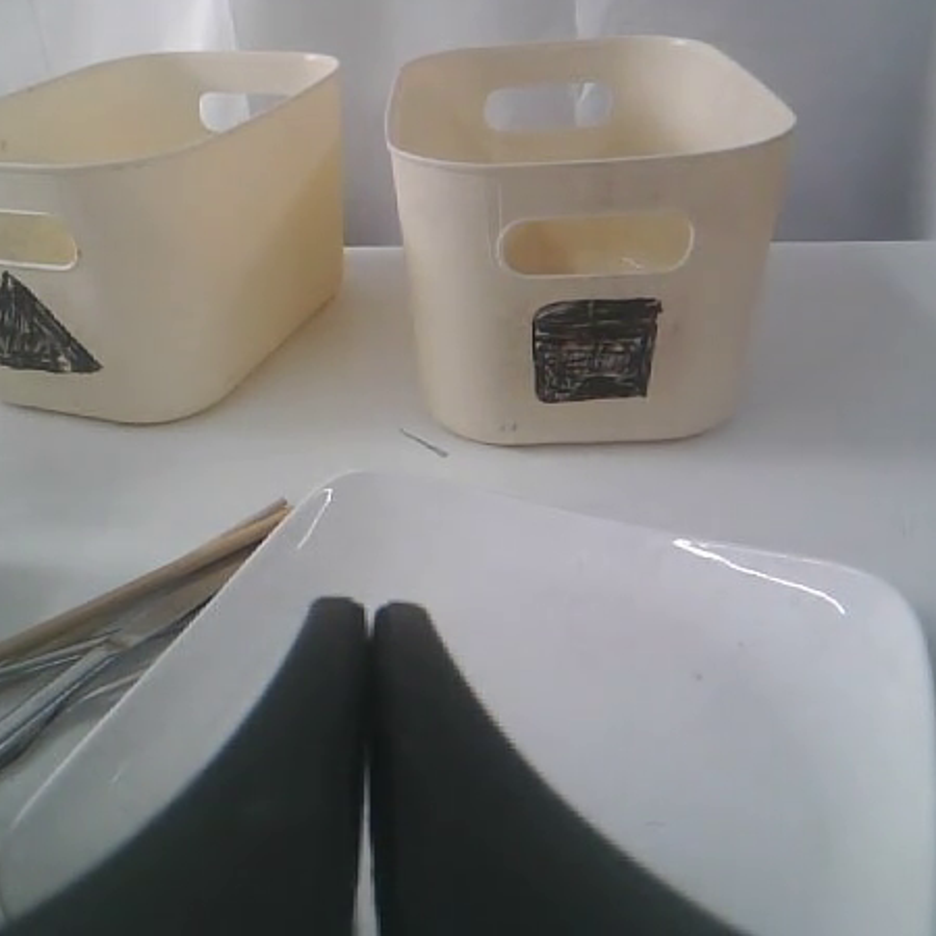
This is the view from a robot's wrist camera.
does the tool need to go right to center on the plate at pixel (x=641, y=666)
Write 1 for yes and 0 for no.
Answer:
1
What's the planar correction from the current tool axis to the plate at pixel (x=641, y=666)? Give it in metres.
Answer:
0.094 metres right; 0.131 metres down.
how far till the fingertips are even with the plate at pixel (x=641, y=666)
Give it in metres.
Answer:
0.186 metres forward.
